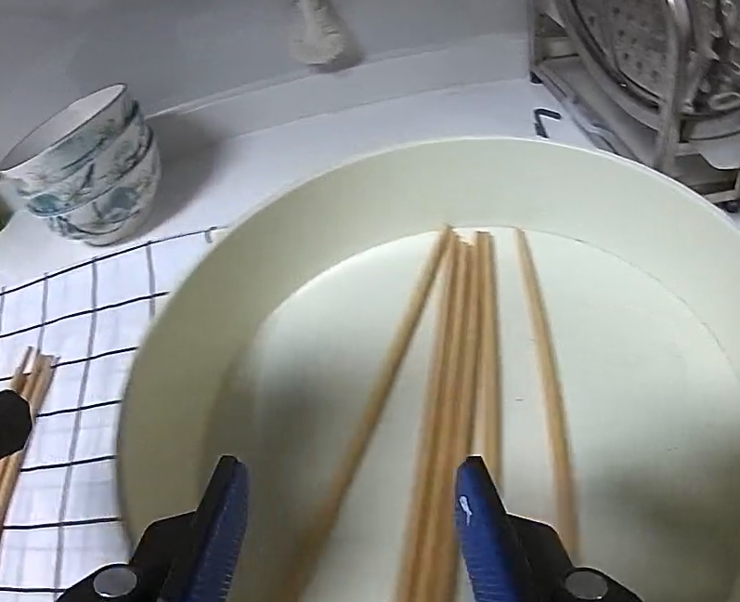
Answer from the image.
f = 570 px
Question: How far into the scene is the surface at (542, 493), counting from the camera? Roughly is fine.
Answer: 9 in

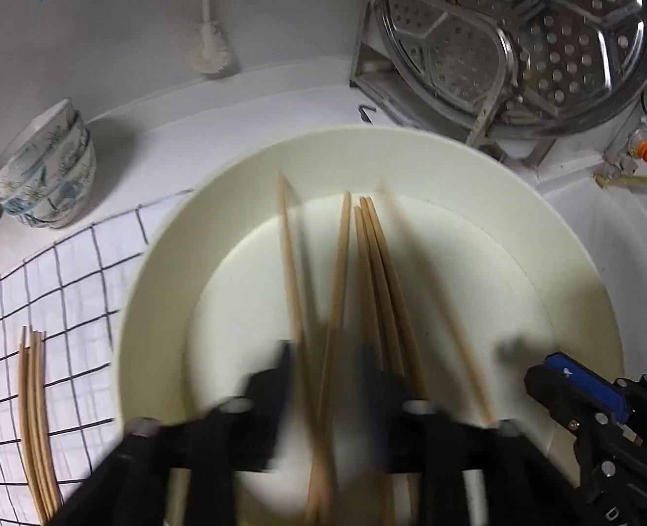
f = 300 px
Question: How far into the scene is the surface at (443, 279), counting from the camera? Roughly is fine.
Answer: 8 in

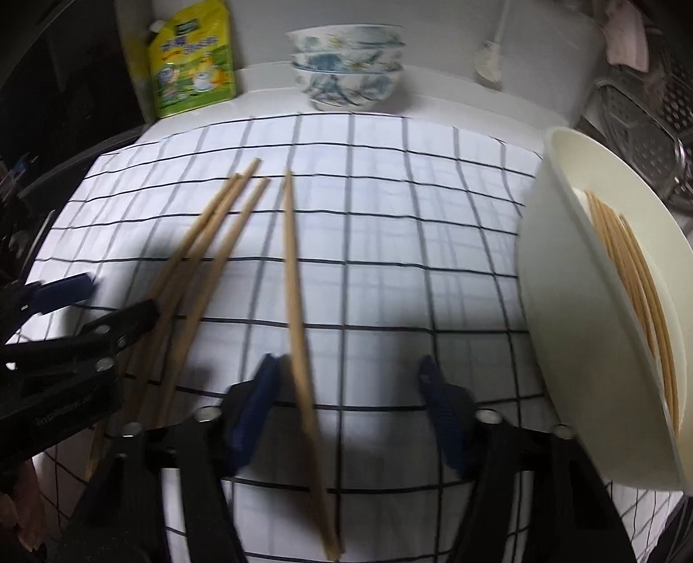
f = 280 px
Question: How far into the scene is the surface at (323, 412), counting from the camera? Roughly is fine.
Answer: 4 in

